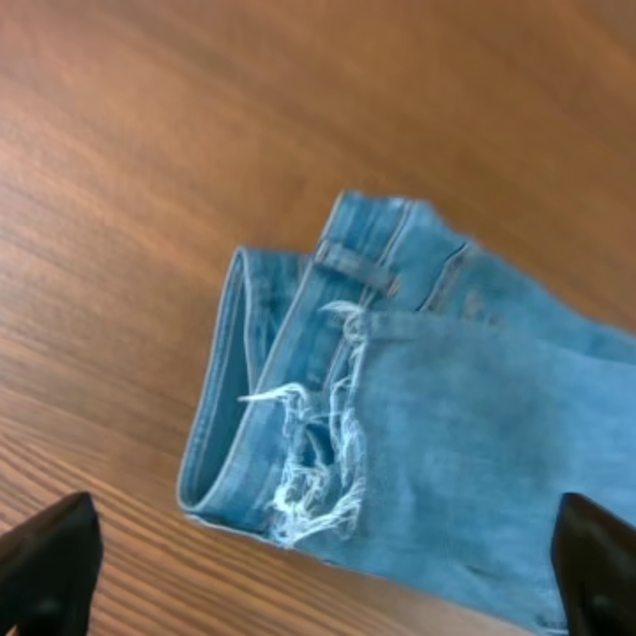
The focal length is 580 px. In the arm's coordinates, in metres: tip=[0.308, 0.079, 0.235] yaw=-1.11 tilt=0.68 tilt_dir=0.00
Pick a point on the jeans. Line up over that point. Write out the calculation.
Jeans: pixel (423, 400)
Going straight down, the gripper lands at: (181, 435)
Gap right in the picture ≈ 0.129 m
Gap up in the picture ≈ 0.022 m
Picture right, in the arm's axes = (cos(yaw), sin(yaw)) = (cos(-1.11), sin(-1.11)) = (0.445, -0.896)
Picture up, in the arm's axes = (-sin(yaw), cos(yaw)) = (0.896, 0.445)
Move = gap right × picture right + gap up × picture up = 0.129 × (0.445, -0.896) + 0.022 × (0.896, 0.445) = (0.077, -0.106) m
Target = tip + move = (0.308, 0.079) + (0.077, -0.106) = (0.385, -0.027) m
Length of the move = √(0.077² + (-0.106)²) = 0.131 m
Lined up to begin with (within 0.02 m)? 0.131 ≥ 0.02, so no
